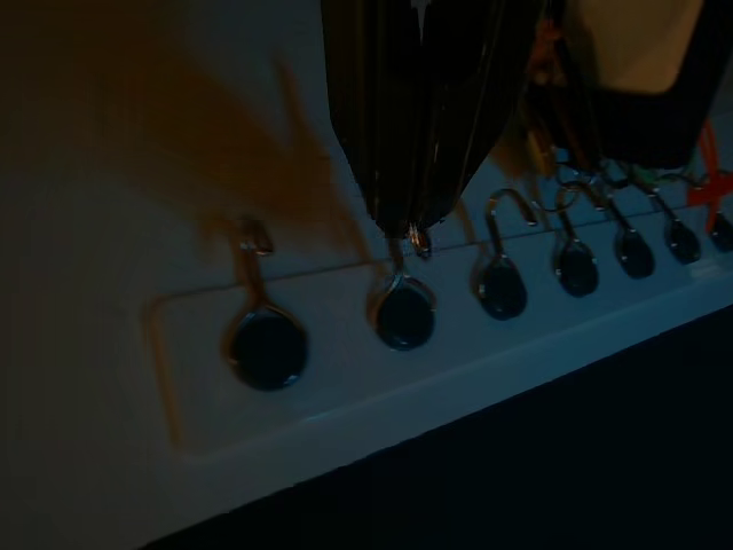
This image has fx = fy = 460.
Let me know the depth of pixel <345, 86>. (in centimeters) About 7.6cm
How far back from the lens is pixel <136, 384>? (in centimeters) About 10.7cm
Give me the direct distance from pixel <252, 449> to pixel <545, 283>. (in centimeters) About 12.1cm
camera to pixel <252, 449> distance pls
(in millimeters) About 114mm
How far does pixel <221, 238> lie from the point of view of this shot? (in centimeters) About 12.4cm
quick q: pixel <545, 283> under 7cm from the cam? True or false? False
